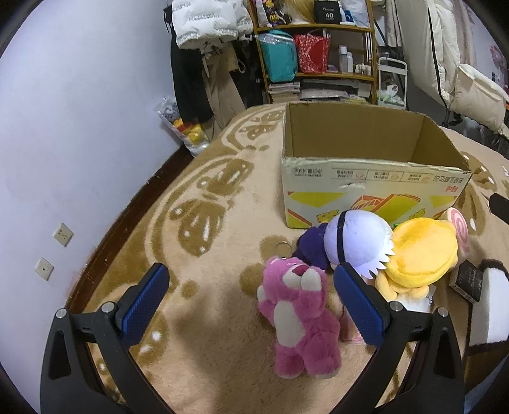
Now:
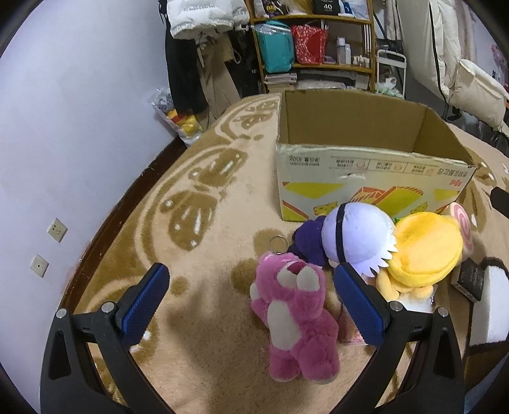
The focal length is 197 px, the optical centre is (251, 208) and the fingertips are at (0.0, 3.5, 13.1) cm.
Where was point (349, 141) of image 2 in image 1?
[349, 152]
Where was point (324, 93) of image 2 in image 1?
[326, 106]
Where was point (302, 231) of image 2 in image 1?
[306, 237]
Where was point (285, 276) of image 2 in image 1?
[290, 278]
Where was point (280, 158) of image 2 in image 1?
[285, 170]
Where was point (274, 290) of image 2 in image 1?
[280, 292]
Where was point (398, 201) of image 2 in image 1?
[396, 207]
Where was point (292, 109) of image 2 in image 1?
[296, 122]
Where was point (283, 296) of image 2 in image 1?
[288, 296]
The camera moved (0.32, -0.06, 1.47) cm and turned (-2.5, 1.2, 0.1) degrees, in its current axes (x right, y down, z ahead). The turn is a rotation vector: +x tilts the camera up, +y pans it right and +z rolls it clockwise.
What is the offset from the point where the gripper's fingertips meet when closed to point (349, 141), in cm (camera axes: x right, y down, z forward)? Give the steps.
In image 1: (349, 152)
Lens distortion: too large to triangulate
Depth by eye ≈ 28.1 cm
Right of the camera ≈ 15.9 cm
Down from the camera ≈ -10.9 cm
Offset = (right, down, depth) - fingertips = (15.9, -10.9, 28.1) - (0.0, 3.5, 13.1) = (15.9, -14.4, 15.0) cm
Is that point where the fingertips would close? no
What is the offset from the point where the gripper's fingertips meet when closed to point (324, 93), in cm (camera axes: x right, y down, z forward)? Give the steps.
In image 1: (326, 106)
Lens distortion: too large to triangulate
Depth by eye ≈ 22.7 cm
Right of the camera ≈ 10.1 cm
Down from the camera ≈ -15.9 cm
Offset = (right, down, depth) - fingertips = (10.1, -15.9, 22.7) - (0.0, 3.5, 13.1) = (10.1, -19.4, 9.6) cm
Is that point where the fingertips would close? no
